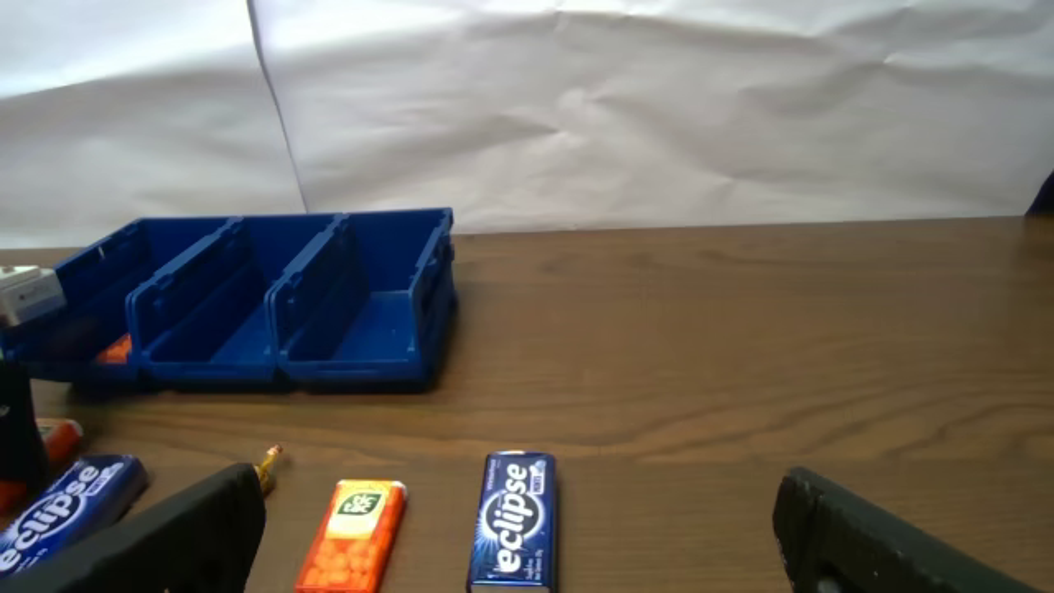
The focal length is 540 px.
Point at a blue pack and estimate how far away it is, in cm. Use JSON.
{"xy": [514, 549], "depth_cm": 24.6}
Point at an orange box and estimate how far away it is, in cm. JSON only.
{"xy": [349, 550], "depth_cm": 26.0}
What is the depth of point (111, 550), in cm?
6.3
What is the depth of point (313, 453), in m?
0.338
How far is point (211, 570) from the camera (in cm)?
8.3
